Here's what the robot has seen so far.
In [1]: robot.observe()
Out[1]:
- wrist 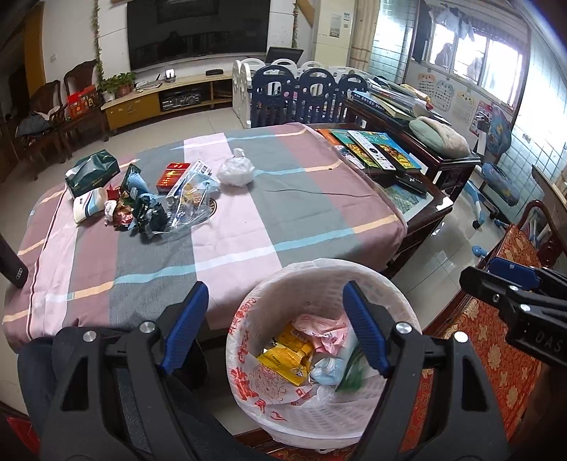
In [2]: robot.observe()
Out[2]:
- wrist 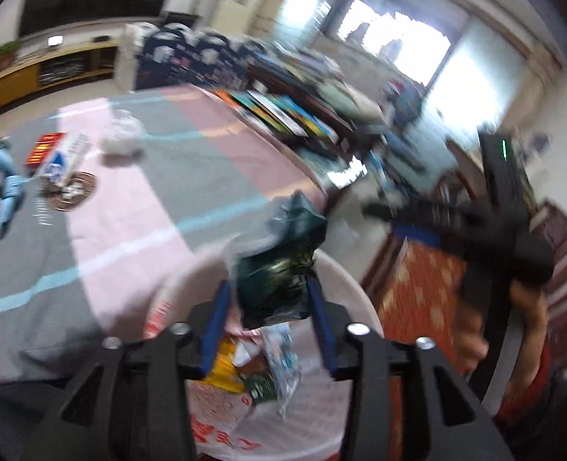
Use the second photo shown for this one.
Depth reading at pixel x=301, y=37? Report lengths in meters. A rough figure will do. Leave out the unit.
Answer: 2.05
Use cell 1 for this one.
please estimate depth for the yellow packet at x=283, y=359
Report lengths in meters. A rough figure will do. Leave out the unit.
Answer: 0.33
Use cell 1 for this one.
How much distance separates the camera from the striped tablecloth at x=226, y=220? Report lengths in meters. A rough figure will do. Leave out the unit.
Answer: 0.39
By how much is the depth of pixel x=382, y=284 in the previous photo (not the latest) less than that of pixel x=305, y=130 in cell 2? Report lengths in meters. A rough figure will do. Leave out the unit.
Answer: 0.22
